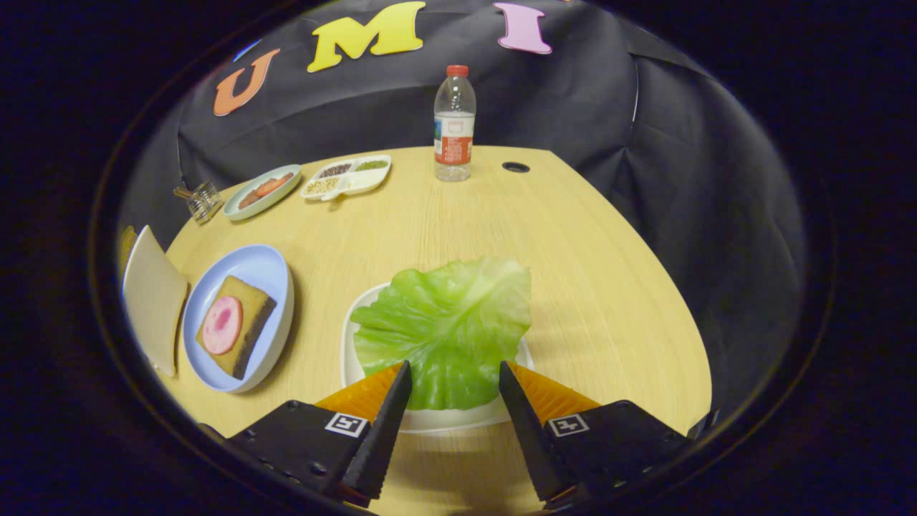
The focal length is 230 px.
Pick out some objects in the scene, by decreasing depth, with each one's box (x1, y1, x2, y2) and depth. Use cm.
- white divided plate: [300, 155, 391, 199], 32.4 cm
- clear plastic bottle: [433, 65, 476, 181], 24.6 cm

